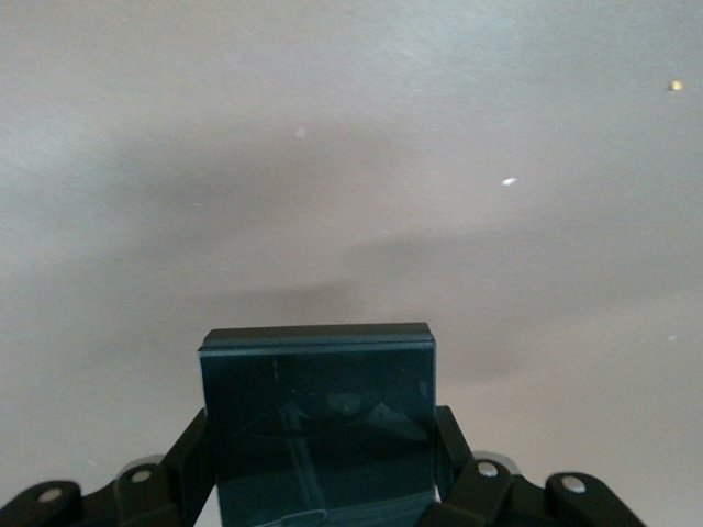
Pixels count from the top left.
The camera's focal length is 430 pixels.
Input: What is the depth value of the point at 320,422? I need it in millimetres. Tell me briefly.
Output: 133 millimeters, roughly.
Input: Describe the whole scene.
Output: A plain, pale greyish surface with soft shadows and a few tiny specks fills most of the view. At the bottom, a dark, glossy rectangular panel sits between black jointed parts with round metal fasteners.
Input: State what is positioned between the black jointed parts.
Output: A dark, glossy rectangular panel is between the black jointed parts.
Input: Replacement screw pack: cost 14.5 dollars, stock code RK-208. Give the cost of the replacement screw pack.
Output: 14.5 dollars
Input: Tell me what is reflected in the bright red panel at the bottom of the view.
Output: The panel is dark teal, not red.
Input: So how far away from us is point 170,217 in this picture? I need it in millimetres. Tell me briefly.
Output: Roughly 196 millimeters.
